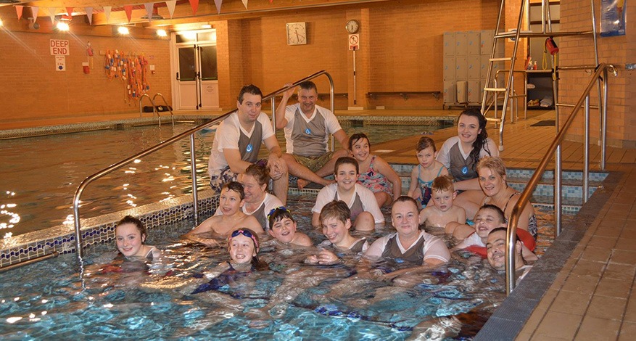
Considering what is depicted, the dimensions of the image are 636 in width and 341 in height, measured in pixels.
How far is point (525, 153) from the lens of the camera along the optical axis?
326 inches

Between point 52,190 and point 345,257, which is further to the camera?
point 52,190

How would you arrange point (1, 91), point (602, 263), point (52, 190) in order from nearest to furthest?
point (602, 263), point (52, 190), point (1, 91)

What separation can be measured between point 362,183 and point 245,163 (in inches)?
51.6

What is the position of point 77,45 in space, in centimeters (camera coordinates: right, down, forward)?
(-768, -400, 2062)

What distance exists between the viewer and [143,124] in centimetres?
1906

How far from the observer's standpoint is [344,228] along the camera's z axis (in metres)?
5.06

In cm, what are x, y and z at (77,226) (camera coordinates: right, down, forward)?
(-198, 46, 531)

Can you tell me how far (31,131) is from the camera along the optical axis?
52.3 feet

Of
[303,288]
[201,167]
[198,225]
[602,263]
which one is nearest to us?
[602,263]

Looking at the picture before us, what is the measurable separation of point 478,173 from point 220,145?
8.78 ft

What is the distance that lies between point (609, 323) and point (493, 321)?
0.48 m

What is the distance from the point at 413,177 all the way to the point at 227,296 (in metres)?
2.91

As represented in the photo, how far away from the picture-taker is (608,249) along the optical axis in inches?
153

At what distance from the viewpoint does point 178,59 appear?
78.9 ft

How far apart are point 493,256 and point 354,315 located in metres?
1.05

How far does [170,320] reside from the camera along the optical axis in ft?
12.8

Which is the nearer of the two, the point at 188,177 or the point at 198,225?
the point at 198,225

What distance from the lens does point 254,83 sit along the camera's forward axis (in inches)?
899

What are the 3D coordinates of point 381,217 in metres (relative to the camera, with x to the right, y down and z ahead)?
(0.60, 0.44, 6.12)

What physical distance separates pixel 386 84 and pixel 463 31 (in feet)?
10.1

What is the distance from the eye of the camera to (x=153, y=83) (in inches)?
915

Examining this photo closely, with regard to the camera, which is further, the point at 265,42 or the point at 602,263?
the point at 265,42
